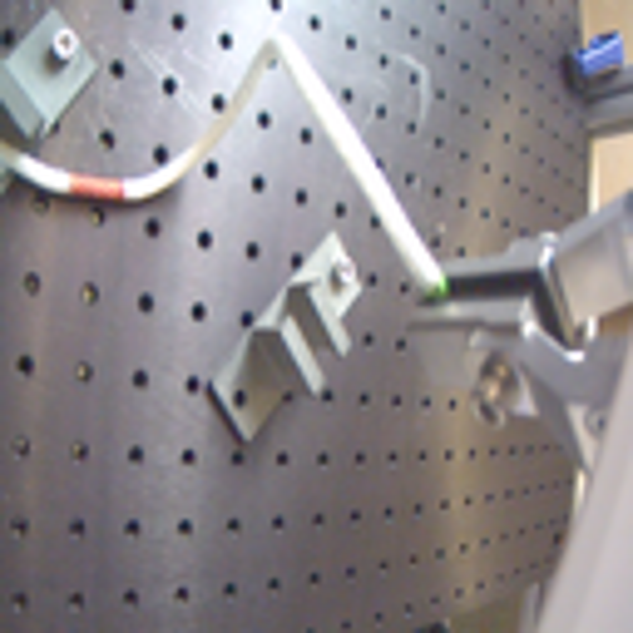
Q: Can you tell if the spot at pixel (51, 457) is more than 8 cm away from the camera? Write 1 for yes and 0 for no.
A: 1
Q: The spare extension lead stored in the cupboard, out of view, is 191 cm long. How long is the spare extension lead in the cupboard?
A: The spare extension lead is 191 cm long.
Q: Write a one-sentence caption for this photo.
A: A gripper holds the end of a white cable over a perforated metal board with brackets fixed to it.
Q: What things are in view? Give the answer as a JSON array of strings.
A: ["perforated metal board", "white cable", "metal brackets", "screws", "robot gripper", "blue object"]
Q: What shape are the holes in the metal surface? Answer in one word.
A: Round
Q: I'm wondering how far the fixture @ (284, 333) is from the spot at pixel (185, 309). Reply in plain English.
A: The Euclidean distance from the spot at pixel (185, 309) to the fixture @ (284, 333) measures 4.6 cm.
Q: Say how far the spot at pixel (244, 551) is from the spot at pixel (205, 571). Reply in plain English.
A: A straight line from the spot at pixel (244, 551) to the spot at pixel (205, 571) would be 2.2 cm long.
Q: What depth would a depth sensor at the camera report for the fixture @ (284, 333)? Reply in plain English.
A: The depth of the fixture @ (284, 333) is 22.4 cm.
